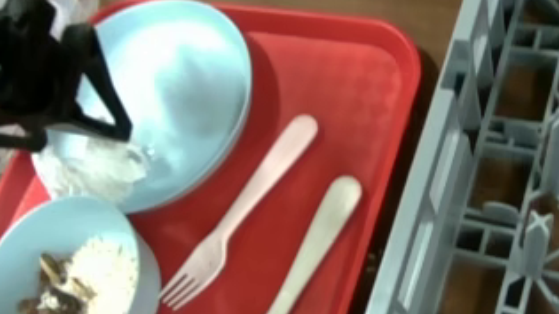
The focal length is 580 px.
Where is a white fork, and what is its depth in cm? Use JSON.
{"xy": [201, 268], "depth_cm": 37.8}
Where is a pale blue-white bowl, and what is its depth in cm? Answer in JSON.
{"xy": [78, 219], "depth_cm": 38.6}
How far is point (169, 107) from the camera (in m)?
0.44
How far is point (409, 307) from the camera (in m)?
0.28
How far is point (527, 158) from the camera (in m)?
0.35
